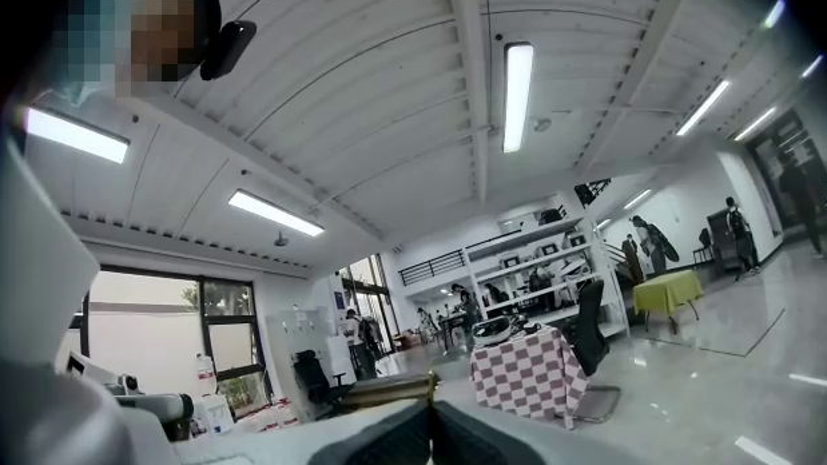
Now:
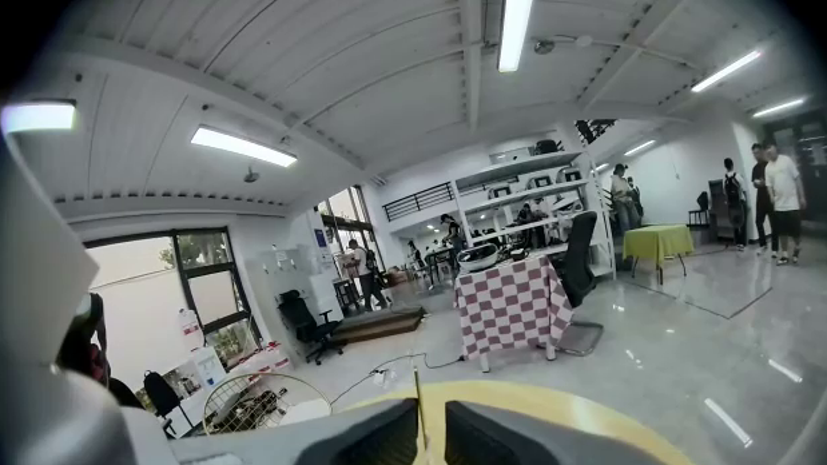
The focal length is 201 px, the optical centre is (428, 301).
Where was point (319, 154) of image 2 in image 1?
[344, 226]
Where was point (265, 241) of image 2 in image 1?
[287, 300]
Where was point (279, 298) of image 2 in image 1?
[295, 357]
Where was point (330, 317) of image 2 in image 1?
[343, 380]
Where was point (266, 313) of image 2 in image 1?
[281, 369]
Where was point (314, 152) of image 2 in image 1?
[339, 225]
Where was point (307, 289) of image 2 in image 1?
[323, 350]
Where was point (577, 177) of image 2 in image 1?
[582, 241]
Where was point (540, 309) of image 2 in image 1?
[555, 380]
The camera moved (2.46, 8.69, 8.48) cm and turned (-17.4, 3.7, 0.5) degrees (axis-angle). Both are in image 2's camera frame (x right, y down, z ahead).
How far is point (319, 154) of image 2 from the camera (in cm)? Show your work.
Same point in image 1: (344, 226)
Lens distortion: too large to triangulate
Depth: about 240.3 cm
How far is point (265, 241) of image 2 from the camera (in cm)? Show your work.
Same point in image 1: (287, 300)
Lens distortion: too large to triangulate
Depth: about 315.9 cm
